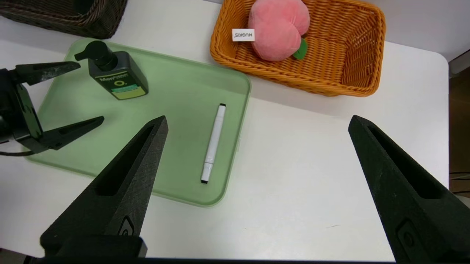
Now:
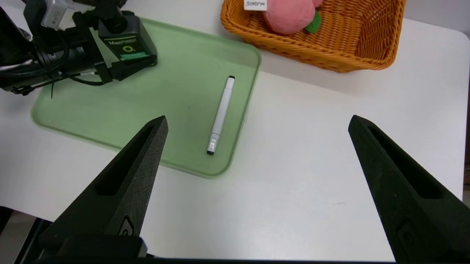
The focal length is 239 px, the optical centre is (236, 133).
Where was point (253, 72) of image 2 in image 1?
[244, 99]
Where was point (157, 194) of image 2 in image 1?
[152, 226]
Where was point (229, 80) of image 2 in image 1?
[220, 108]
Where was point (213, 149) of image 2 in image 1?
[206, 178]
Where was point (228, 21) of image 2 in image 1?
[218, 53]
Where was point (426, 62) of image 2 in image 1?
[408, 83]
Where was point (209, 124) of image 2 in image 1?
[202, 152]
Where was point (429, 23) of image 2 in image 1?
[408, 46]
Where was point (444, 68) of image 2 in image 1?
[425, 88]
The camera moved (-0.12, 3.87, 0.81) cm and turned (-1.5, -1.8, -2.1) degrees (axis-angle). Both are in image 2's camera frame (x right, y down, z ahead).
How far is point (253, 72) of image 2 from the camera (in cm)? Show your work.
Same point in image 1: (244, 99)
Lens distortion: small
Without the rotation = (244, 99) rotated by (1.5, 1.8, 2.1) degrees = (253, 93)
Parallax in y = 93 - 72 = 21 px
Pixels from centre = 93 - 133 = -40 px
Depth = (focal length * move down - pixels from centre * move ahead) / parallax = (239 * 3.87 - (-40) * 0.81) / 21 = (924.93 - (-32.4)) / 21 = 957.33 / 21 = 45.6 cm
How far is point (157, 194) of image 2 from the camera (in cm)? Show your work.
Same point in image 1: (152, 226)
Lens distortion: small
Without the rotation = (152, 226) rotated by (1.5, 1.8, 2.1) degrees = (158, 215)
Parallax in y = 215 - 194 = 21 px
Pixels from centre = 215 - 133 = 82 px
Depth = (focal length * move down - pixels from centre * move ahead) / parallax = (239 * 3.87 - 82 * 0.81) / 21 = (924.93 - 66.42) / 21 = 858.51 / 21 = 40.9 cm
